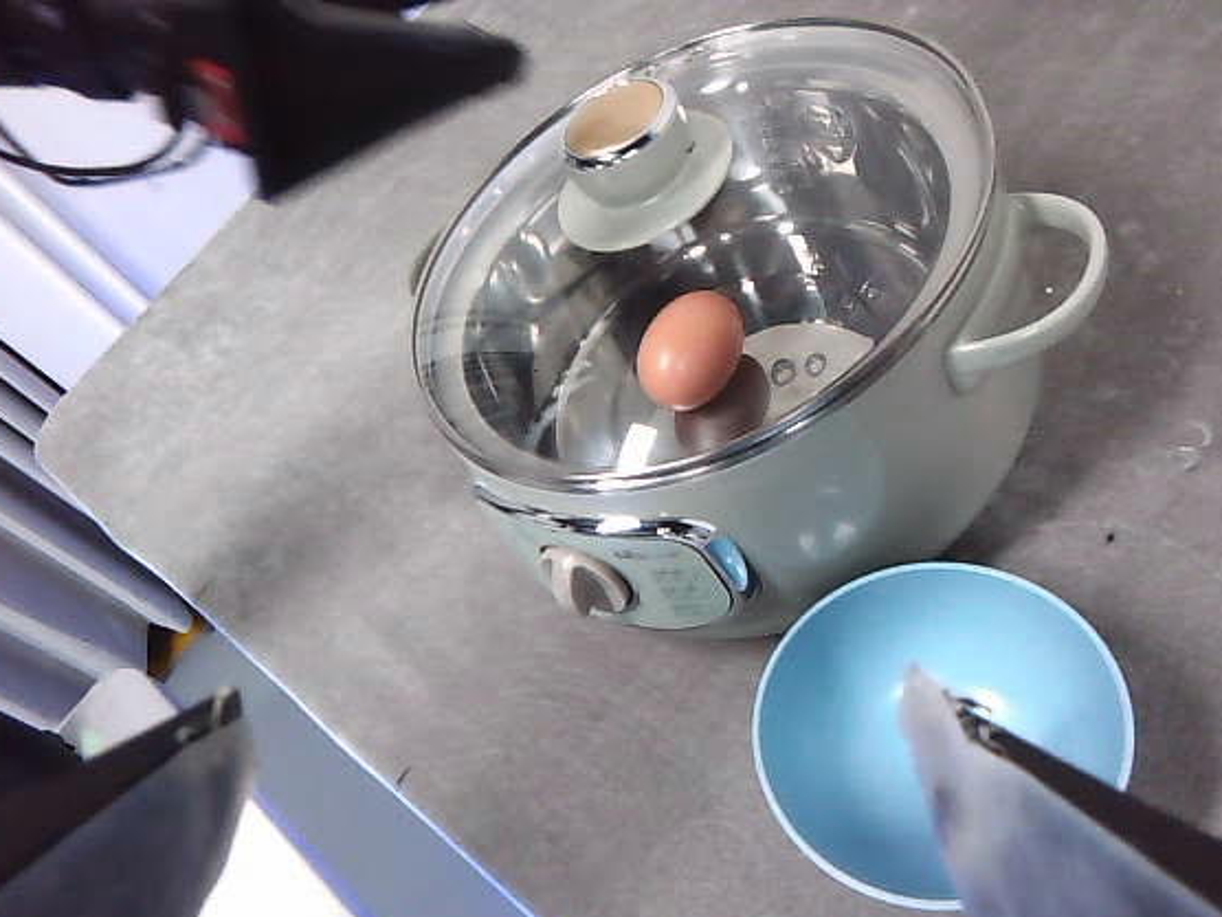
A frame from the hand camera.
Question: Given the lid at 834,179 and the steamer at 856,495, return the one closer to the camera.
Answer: steamer

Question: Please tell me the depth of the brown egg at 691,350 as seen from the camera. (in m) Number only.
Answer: 0.429

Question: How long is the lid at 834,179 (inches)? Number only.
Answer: 9.2

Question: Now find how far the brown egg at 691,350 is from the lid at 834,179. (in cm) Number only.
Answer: 9.4

